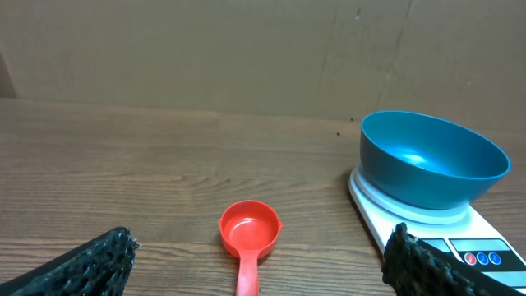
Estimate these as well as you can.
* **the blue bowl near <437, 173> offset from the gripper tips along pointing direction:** 6 in
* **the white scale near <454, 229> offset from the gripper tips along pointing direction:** 7 in
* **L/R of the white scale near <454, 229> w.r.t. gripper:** right
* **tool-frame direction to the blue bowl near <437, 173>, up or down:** down
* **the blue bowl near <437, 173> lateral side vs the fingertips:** right
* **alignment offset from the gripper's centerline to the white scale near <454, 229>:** right by 9 in, then down by 6 in
